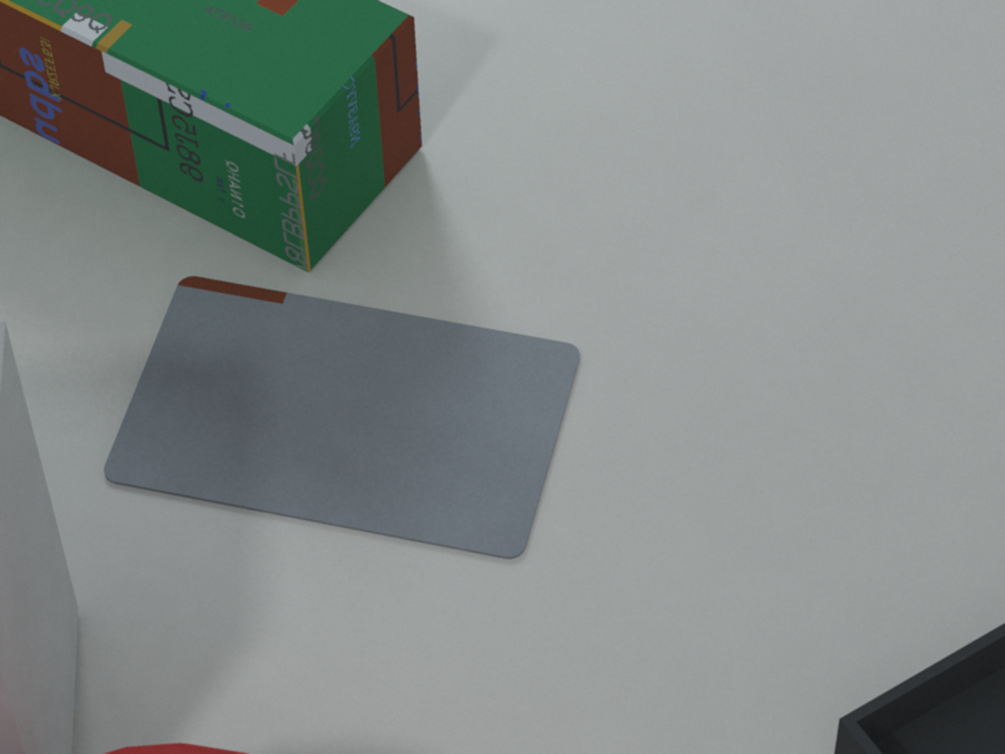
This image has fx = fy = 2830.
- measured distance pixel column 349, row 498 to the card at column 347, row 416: 2.0 cm
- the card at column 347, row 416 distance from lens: 56.8 cm
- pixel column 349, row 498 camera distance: 55.5 cm
